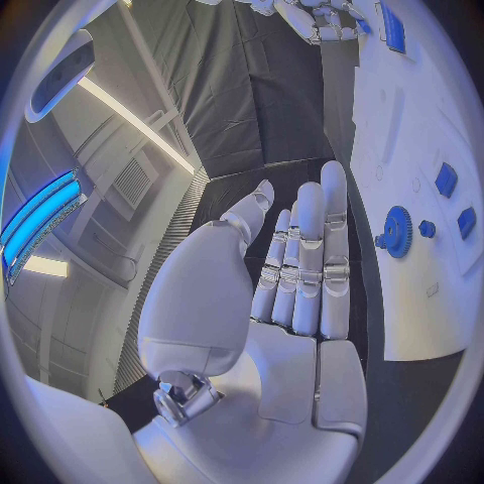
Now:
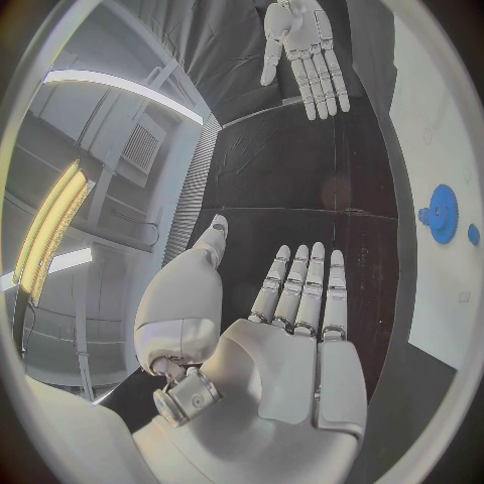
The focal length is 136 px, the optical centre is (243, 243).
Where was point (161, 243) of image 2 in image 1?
[138, 281]
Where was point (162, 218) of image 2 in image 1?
[142, 256]
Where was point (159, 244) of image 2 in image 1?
[136, 281]
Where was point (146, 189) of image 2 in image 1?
[131, 223]
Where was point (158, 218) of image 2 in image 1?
[138, 255]
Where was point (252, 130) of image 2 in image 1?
[236, 187]
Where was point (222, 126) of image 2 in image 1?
[210, 179]
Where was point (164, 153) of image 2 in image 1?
[153, 194]
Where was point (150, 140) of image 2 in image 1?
[142, 177]
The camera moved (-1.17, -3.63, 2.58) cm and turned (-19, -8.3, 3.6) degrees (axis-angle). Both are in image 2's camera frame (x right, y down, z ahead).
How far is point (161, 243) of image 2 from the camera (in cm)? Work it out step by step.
Match in image 1: (138, 281)
Lens distortion: too large to triangulate
Depth ~ 123.7 cm
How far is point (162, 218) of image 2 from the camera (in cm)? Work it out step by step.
Match in image 1: (142, 256)
Lens distortion: too large to triangulate
Depth ~ 130.6 cm
